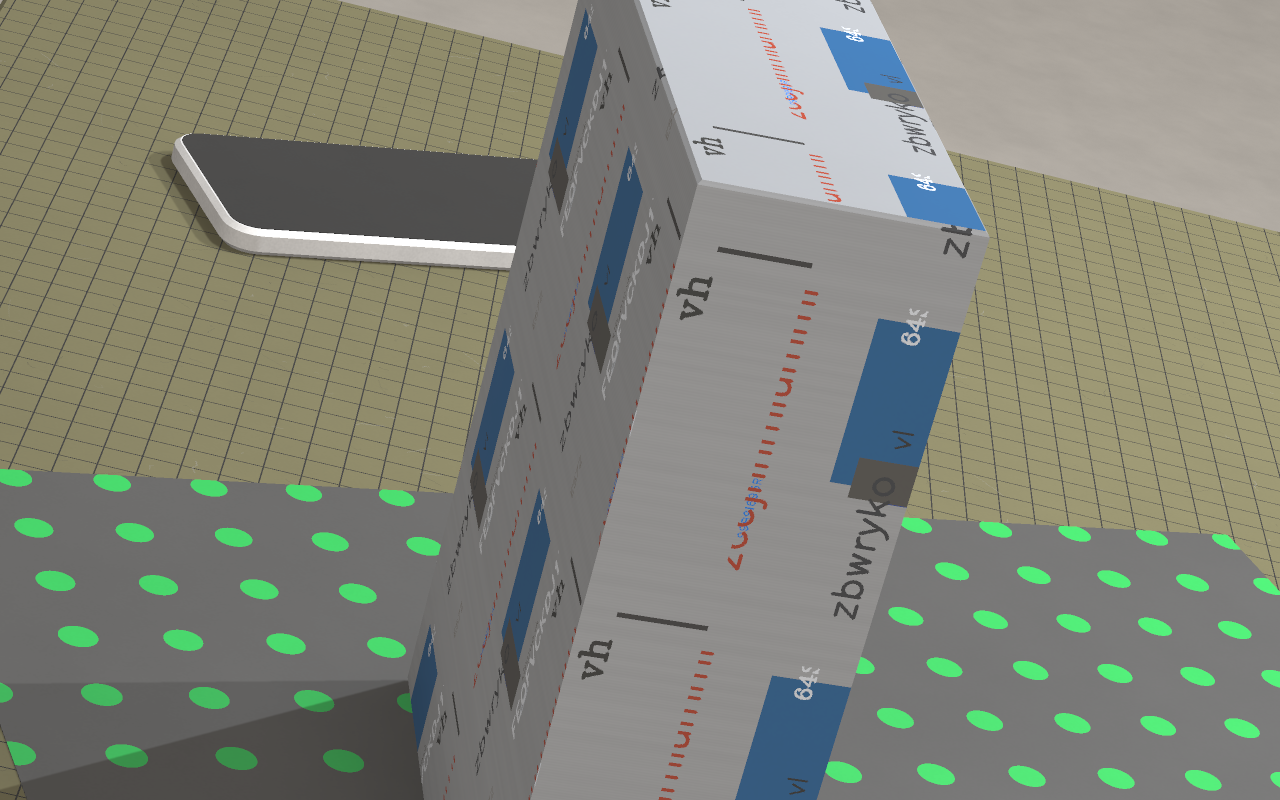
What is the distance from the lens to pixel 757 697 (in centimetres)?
73.2

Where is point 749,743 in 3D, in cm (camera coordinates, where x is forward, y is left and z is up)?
(73.6, -2.1, -6.7)

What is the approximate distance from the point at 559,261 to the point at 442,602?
0.350ft

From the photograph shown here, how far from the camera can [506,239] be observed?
113.5 cm

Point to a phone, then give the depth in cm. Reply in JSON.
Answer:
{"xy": [357, 200], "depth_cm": 113.4}

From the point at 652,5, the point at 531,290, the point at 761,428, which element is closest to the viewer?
the point at 761,428

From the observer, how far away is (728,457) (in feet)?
2.32

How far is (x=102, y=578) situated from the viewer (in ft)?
2.97

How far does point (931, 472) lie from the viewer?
3.539 ft

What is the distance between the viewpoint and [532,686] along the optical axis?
75.2 centimetres

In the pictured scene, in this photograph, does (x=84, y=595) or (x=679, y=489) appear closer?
(x=679, y=489)

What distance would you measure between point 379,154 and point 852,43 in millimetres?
417

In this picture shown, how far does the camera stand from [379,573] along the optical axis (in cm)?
94.2

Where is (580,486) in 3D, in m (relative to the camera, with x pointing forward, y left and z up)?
(0.739, 0.012, -0.017)

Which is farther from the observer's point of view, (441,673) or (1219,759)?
(1219,759)

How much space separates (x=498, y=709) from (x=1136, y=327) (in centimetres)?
48.4

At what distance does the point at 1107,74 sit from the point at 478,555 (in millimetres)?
2700

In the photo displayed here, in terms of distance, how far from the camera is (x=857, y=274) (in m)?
0.69
